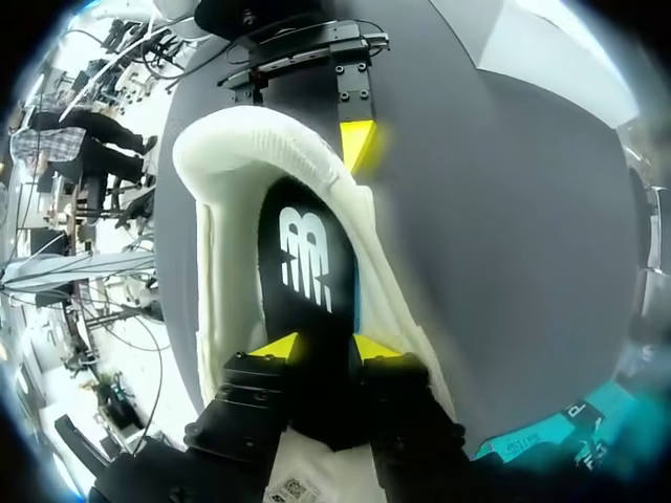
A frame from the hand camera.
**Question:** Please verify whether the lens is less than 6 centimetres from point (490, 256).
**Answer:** no

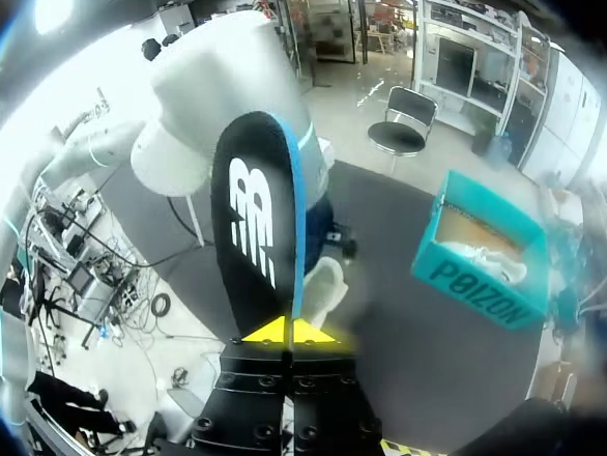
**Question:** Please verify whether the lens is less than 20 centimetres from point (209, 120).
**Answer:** yes

